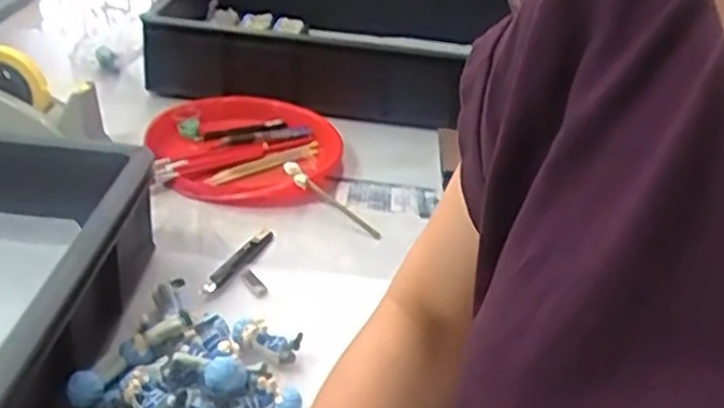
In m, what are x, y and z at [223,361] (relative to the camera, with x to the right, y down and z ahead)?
(-0.109, 0.124, 0.579)

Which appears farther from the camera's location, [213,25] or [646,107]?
[213,25]

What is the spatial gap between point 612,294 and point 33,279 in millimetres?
652

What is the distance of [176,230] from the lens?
840 mm

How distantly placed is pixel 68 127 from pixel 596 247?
0.858 meters

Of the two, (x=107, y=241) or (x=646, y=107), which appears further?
(x=107, y=241)

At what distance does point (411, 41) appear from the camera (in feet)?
4.680

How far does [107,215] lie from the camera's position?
62.9cm

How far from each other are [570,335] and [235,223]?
67.6 centimetres

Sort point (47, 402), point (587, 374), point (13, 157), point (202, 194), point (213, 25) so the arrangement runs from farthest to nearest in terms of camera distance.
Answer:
point (213, 25)
point (202, 194)
point (13, 157)
point (47, 402)
point (587, 374)

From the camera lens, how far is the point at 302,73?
1.238 metres

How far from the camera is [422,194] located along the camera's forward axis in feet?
3.181

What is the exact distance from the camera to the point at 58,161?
30.00 inches

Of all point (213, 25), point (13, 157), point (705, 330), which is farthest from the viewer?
point (213, 25)

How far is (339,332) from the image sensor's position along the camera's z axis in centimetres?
76.2

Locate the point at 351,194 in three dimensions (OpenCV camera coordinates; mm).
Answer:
(-13, -12, 959)

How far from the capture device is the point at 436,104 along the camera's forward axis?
1.191 metres

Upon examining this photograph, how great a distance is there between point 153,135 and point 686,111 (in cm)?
87.8

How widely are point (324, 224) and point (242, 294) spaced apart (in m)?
0.170

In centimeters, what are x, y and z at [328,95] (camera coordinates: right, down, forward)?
(-5.6, -18.0, 121.5)

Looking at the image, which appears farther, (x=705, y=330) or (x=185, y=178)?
(x=185, y=178)

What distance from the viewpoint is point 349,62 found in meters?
1.299

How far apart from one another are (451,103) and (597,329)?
996mm
